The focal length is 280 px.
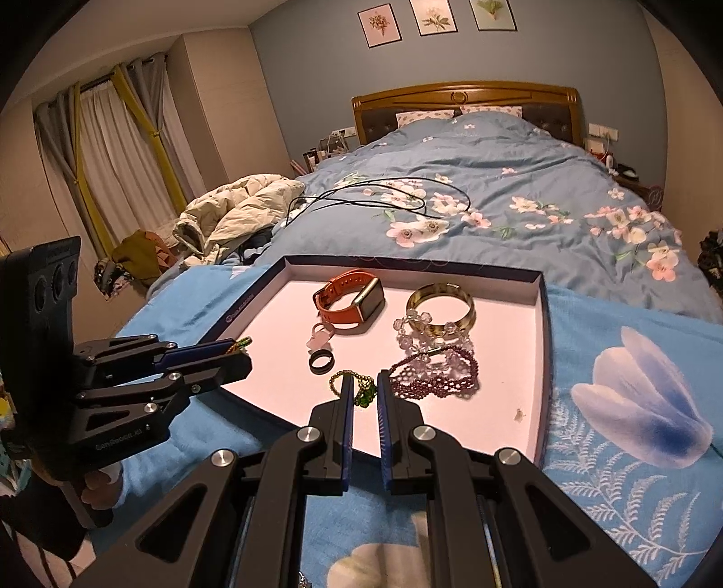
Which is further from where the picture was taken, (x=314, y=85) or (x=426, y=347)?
(x=314, y=85)

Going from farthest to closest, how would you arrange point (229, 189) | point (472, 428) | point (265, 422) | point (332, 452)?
point (229, 189) > point (265, 422) > point (472, 428) > point (332, 452)

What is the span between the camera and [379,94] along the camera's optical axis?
1744mm

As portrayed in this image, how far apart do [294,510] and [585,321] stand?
257 mm

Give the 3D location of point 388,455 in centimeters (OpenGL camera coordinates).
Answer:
(0.8, -4.2, -7.4)

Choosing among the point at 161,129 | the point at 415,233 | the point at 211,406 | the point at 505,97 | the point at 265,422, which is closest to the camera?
the point at 265,422

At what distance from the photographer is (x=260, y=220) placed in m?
0.812

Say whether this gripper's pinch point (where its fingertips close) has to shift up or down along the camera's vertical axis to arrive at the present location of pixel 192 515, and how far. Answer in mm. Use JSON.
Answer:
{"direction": "down", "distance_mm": 17}

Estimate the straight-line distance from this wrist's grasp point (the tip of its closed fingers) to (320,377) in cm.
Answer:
10.1

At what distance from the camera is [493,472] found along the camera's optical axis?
0.208ft

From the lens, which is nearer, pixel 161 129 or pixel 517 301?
pixel 517 301

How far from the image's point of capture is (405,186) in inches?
28.57

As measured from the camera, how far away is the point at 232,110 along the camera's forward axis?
1.844 m

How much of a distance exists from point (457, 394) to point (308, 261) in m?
0.232

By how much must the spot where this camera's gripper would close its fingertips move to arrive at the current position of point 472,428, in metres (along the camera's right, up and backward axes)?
(0.070, -0.038, -0.031)

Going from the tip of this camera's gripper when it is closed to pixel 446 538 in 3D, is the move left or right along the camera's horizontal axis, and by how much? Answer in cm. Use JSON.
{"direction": "right", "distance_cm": 1.7}

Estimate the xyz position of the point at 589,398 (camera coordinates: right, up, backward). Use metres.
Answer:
(0.162, -0.061, -0.143)

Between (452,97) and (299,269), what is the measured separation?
6.735ft

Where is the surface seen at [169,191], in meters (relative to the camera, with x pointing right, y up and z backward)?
(-1.789, 1.129, -1.926)

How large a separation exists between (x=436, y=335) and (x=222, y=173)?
8.539ft

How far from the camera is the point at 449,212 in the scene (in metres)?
0.656

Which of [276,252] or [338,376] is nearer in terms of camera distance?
[338,376]

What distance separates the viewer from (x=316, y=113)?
83.82 inches

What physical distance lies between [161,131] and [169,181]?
1.750 ft

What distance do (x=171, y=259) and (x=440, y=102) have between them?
7.612 ft

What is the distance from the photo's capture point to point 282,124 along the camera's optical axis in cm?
233.6

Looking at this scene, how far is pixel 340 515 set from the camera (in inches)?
5.35
